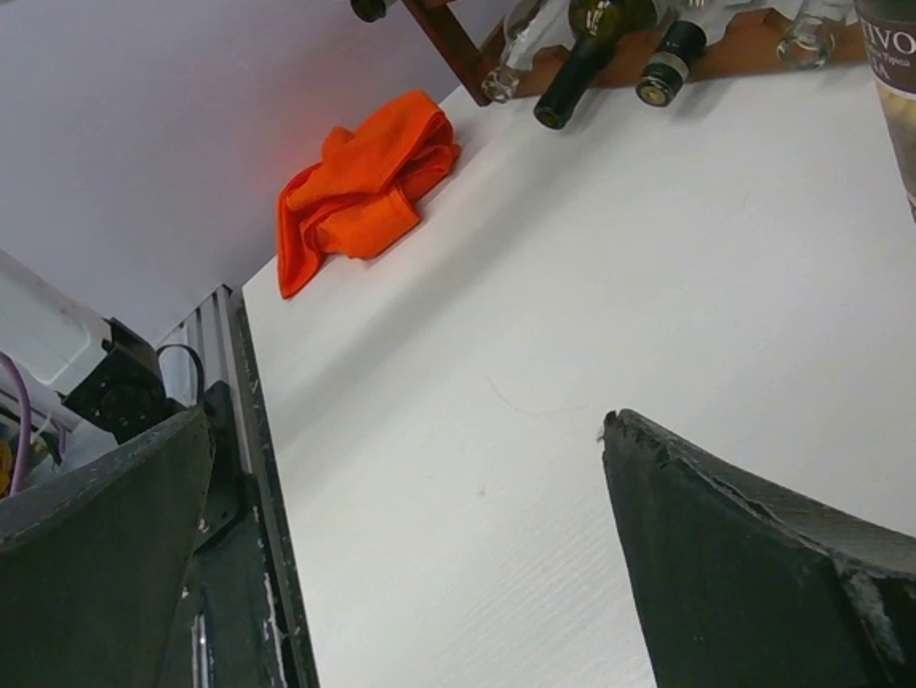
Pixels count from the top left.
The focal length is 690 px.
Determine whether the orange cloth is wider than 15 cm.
Yes
